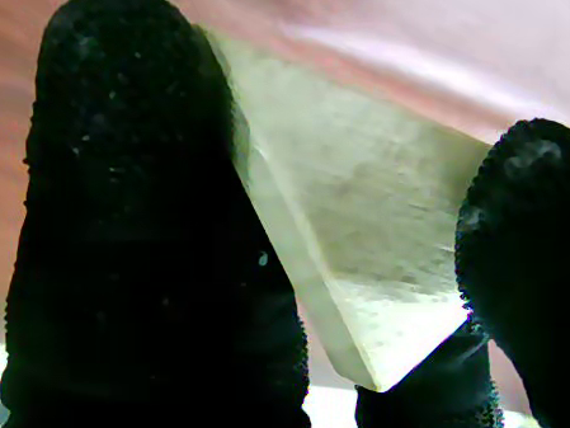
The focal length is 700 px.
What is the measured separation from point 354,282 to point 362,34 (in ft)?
0.199

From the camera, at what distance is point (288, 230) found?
9.8 centimetres

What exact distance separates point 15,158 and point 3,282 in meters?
0.123

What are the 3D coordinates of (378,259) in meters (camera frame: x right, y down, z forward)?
(0.013, 0.007, 0.101)

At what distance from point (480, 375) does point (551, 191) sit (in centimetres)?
5.3

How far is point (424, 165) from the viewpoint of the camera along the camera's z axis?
3.89 inches

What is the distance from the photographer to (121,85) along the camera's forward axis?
74 mm

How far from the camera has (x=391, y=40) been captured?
0.470ft

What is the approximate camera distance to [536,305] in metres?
0.071

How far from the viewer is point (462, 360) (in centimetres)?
11.8

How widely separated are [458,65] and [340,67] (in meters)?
0.025

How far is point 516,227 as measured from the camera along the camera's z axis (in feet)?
0.248

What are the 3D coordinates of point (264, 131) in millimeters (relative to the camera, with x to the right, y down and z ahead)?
(-3, -11, 92)

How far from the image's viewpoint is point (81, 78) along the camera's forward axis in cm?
7.4

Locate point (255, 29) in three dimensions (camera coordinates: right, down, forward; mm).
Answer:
(-6, -37, 139)

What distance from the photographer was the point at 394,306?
0.104 m

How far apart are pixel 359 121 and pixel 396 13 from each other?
5.0 cm
